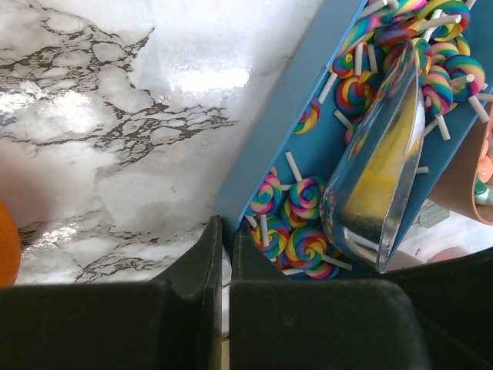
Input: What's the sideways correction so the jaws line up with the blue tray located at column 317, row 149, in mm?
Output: Right: 46 mm
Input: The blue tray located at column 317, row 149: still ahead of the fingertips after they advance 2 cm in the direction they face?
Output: Yep
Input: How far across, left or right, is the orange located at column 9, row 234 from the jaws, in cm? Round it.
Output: Left: 8 cm
